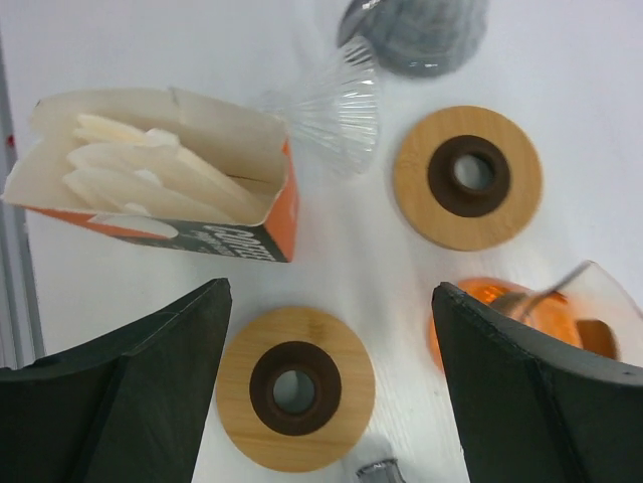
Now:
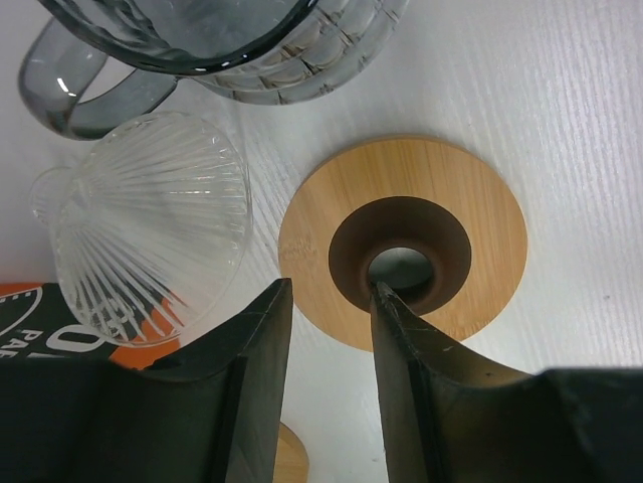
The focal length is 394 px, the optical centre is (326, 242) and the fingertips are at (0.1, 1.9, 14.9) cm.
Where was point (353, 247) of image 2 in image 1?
[443, 160]
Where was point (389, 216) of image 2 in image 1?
[466, 143]
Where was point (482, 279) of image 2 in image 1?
[519, 192]
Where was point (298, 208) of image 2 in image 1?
[414, 134]
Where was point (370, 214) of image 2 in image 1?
[456, 141]
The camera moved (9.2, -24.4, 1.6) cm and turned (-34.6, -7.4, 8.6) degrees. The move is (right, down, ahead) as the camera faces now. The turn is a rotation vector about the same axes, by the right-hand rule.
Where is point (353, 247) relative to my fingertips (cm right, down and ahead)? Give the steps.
Same point in image 1: (443, 160)
Lens distortion: small
Without the rotation = (443, 160) rotated by (34.6, 7.4, -8.6) degrees = (526, -226)
Parallax in y = -226 - 247 = -473 px
Pixels from centre = -226 - 242 = -468 px
Depth = (focal length · move down - pixels from centre · move ahead) / parallax = (394 · (-24.4) - (-468) · 1.6) / (-473) = (-9613.6 - (-748.8)) / (-473) = -8864.8 / (-473) = 18.7 cm
Right of the camera = (x - centre x) · depth / focal length = (353 - 326) · 18.7 / 394 = 1.3 cm
Down from the camera = (y - centre y) · depth / focal length = (247 - 242) · 18.7 / 394 = 0.2 cm
Offset = (right, down, depth) - fingertips = (1.3, 0.2, 18.7) - (0.1, 1.9, 14.9) = (1.2, -1.7, 3.8) cm
Would the fingertips close on that exact spot? no
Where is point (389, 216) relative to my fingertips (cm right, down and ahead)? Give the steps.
Same point in image 1: (466, 143)
Lens distortion: small
Without the rotation = (466, 143) rotated by (34.6, 7.4, -8.6) degrees = (569, -277)
Parallax in y = -277 - 216 = -493 px
Pixels from centre = -277 - 242 = -519 px
Depth = (focal length · move down - pixels from centre · move ahead) / parallax = (394 · (-24.4) - (-519) · 1.6) / (-493) = (-9613.6 - (-830.4)) / (-493) = -8783.2 / (-493) = 17.8 cm
Right of the camera = (x - centre x) · depth / focal length = (389 - 326) · 17.8 / 394 = 2.8 cm
Down from the camera = (y - centre y) · depth / focal length = (216 - 242) · 17.8 / 394 = -1.2 cm
Offset = (right, down, depth) - fingertips = (2.8, -1.2, 17.8) - (0.1, 1.9, 14.9) = (2.7, -3.1, 2.9) cm
Would the fingertips close on that exact spot? no
